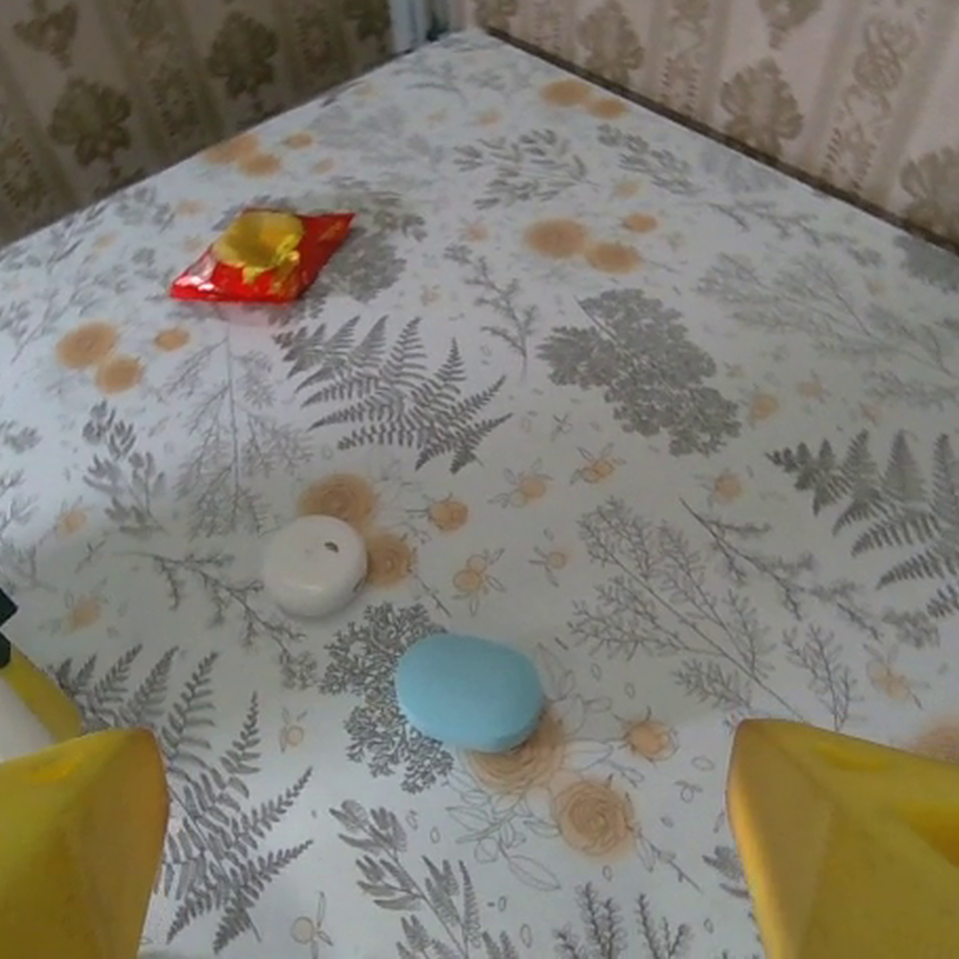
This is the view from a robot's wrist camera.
If someone accidentally deleted half the image and the round white disc survived, which half went, right or left? -> right
Which direction, left or right, would the round white disc travel in this view if relocated to the gripper's other side? -> right
